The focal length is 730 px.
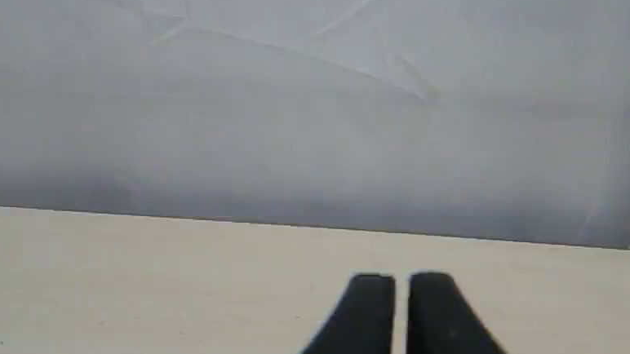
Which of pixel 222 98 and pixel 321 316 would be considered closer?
pixel 321 316

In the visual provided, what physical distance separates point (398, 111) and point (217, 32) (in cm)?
18.4

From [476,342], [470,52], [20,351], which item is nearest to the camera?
[476,342]

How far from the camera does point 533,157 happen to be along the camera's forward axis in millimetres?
698

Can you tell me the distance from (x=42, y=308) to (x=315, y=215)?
0.28m

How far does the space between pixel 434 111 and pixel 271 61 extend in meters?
0.16

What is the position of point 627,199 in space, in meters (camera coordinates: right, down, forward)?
(0.310, 0.023, 0.703)

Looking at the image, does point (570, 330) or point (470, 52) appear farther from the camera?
point (470, 52)

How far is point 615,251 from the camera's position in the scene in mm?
688

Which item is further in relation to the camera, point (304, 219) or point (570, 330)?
point (304, 219)

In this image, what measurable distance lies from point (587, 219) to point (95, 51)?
0.50 metres

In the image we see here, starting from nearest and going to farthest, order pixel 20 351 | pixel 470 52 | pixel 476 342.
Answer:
pixel 476 342, pixel 20 351, pixel 470 52

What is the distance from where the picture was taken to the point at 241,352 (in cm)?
50.7

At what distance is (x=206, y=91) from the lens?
0.71 metres

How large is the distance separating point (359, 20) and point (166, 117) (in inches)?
8.23

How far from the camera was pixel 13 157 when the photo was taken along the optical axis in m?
0.75

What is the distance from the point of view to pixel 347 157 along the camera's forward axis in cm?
71.7

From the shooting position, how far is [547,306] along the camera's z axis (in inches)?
22.73

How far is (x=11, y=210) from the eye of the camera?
28.28 inches

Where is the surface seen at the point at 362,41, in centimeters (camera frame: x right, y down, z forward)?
(4.4, -12.6, 67.5)

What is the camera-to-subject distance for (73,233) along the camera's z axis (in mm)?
674

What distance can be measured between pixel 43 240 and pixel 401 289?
60.6 centimetres

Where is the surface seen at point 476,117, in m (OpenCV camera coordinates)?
(0.155, -0.057, 0.689)
